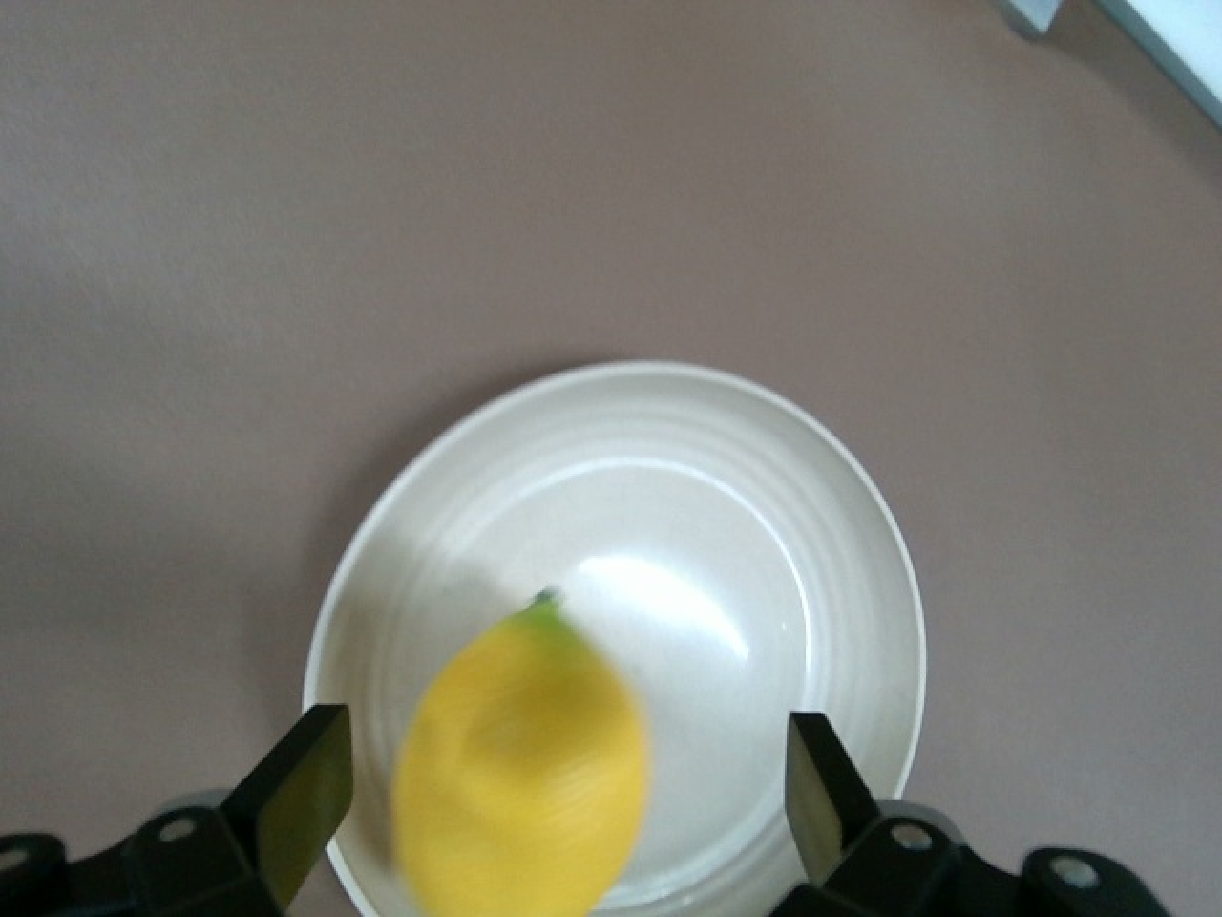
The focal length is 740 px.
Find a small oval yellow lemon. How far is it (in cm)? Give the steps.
Location: (520, 763)
Edge pixels: (398, 755), (650, 755)
Apparent span = 650 - 398 = 252 px
Real span ≈ 7.3 cm
Depth = focal length · real span / apparent span = 740 · 7.3 / 252 = 21.4 cm
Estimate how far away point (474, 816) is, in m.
0.191
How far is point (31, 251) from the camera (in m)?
0.190
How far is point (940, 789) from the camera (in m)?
0.285
